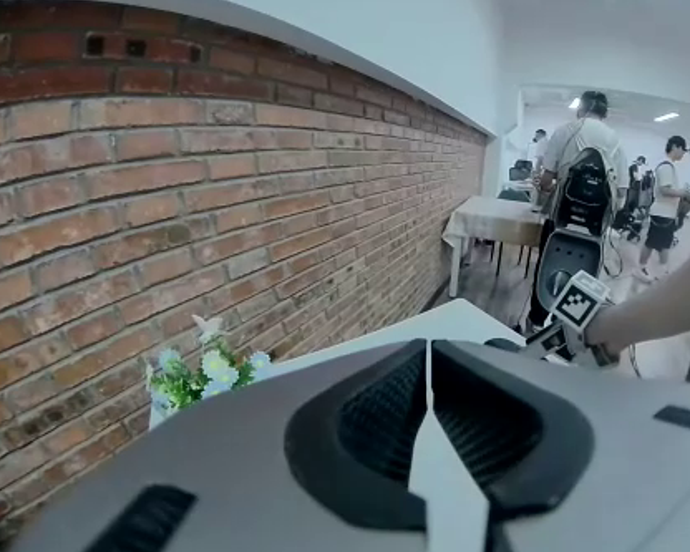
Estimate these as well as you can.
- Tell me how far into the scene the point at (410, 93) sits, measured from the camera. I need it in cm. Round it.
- 84 centimeters.
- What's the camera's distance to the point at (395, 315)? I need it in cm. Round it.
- 142 centimeters.
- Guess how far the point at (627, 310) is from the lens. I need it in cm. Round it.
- 22 centimeters.
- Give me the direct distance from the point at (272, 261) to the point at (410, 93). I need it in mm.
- 848 millimeters.
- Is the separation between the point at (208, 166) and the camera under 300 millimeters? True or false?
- False.
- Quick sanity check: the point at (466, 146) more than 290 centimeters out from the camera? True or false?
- False.
